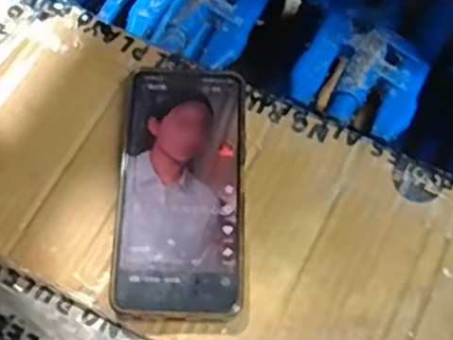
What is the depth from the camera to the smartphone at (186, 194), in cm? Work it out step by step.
Edge pixels: (178, 69), (177, 320)
Physical size across the view ≈ 15.8 cm
Size in the image = √((178 − 177)² + (320 − 69)²) = 251 px
Focal length ≈ 650 px
Depth = focal length × physical size ÷ size in the image = 650 × 15.8 ÷ 251 = 40.9 cm
